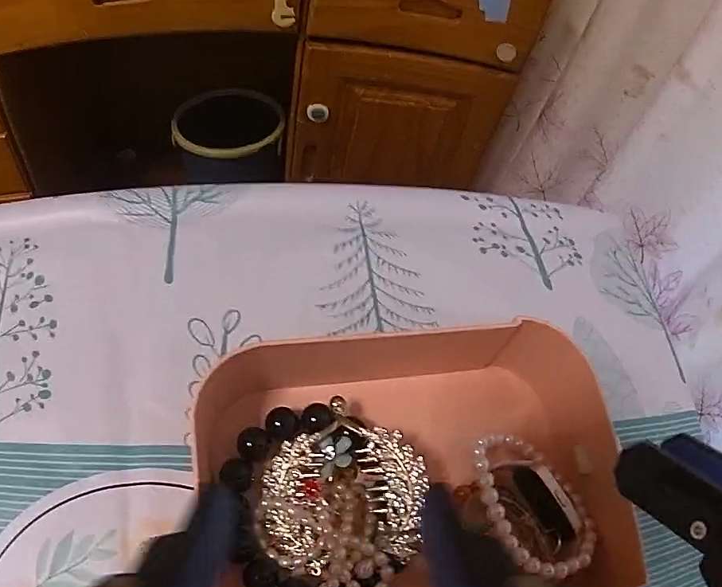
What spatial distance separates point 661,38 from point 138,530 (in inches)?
26.03

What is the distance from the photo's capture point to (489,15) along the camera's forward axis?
0.607 metres

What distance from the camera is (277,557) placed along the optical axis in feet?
0.577

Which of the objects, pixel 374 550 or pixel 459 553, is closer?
pixel 459 553

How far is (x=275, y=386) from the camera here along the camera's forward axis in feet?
0.710

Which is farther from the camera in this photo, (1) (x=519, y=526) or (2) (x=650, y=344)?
(2) (x=650, y=344)

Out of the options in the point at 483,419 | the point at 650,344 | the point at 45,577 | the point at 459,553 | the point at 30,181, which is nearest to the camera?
the point at 459,553

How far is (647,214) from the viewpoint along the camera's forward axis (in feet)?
1.652

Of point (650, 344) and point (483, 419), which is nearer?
point (483, 419)

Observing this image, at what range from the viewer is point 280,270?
264mm

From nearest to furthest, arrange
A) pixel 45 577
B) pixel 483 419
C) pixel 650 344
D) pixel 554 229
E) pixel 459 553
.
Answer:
pixel 459 553, pixel 45 577, pixel 483 419, pixel 650 344, pixel 554 229

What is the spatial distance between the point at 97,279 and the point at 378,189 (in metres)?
0.179

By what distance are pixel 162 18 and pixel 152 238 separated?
1.608 feet

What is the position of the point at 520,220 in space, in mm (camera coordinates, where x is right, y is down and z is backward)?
(109, -52, -324)

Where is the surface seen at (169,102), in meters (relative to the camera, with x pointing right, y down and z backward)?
(-0.436, -0.463, -1.033)

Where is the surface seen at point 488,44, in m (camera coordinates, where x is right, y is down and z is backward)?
(0.192, -0.376, -0.649)

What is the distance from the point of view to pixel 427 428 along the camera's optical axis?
227mm

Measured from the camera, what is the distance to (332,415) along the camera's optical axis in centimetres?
20.6

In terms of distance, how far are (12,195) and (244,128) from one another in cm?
49.9

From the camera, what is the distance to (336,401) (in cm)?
20.8

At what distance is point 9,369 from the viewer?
0.203m

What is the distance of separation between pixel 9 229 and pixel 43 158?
0.709 meters

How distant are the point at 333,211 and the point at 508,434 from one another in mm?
162
